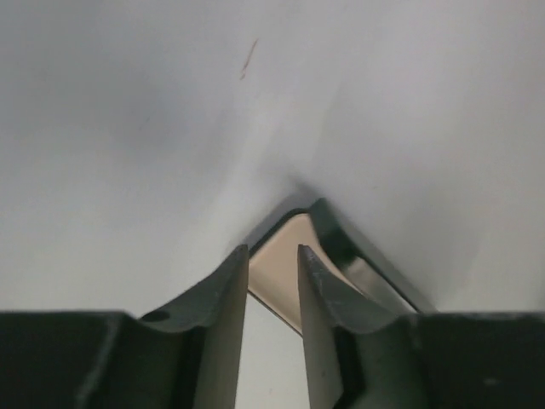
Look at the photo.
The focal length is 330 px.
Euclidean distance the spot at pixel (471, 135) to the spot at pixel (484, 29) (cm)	7.4
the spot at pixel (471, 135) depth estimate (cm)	24.9
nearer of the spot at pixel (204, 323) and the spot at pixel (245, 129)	spot at pixel (204, 323)
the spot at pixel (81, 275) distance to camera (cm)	22.0
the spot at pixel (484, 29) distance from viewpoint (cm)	23.5
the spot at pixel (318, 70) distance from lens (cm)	22.0
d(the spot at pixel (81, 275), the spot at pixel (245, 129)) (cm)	14.6
